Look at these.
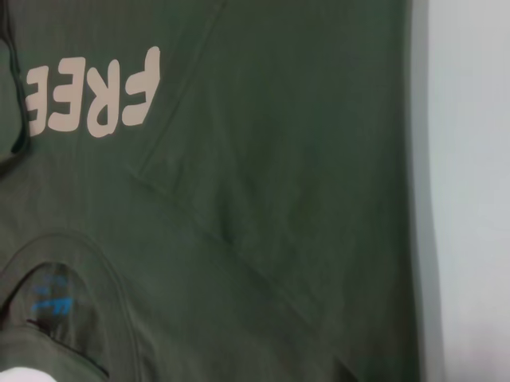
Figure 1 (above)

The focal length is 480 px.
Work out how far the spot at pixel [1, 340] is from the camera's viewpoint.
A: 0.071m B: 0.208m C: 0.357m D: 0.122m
C
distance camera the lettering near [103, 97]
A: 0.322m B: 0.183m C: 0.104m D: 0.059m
A
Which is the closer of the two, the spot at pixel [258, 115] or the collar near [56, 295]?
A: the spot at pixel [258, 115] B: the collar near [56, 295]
A
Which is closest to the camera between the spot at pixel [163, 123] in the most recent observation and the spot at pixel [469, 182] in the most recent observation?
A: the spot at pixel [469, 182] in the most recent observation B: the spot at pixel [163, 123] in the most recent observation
A
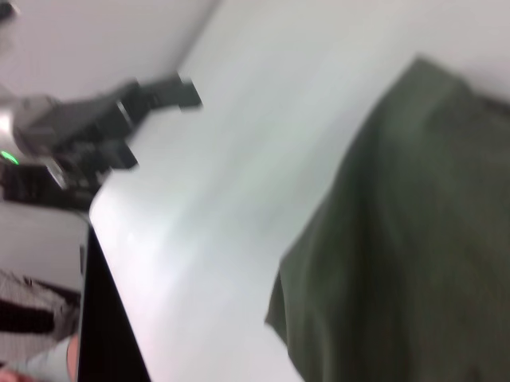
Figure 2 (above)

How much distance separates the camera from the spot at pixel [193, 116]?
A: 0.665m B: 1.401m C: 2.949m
A
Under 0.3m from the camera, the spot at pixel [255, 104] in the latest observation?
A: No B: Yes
A
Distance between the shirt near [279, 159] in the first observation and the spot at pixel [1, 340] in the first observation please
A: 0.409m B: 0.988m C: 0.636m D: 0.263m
D
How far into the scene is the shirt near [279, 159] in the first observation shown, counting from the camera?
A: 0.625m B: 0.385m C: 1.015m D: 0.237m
D
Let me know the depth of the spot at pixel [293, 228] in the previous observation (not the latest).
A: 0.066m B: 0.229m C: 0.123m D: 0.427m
B
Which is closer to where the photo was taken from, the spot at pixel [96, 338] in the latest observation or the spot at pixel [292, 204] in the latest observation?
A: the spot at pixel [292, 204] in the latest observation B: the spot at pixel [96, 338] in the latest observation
A
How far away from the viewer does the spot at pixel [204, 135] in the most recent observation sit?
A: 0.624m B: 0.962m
A
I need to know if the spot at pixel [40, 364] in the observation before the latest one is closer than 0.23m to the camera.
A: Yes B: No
B
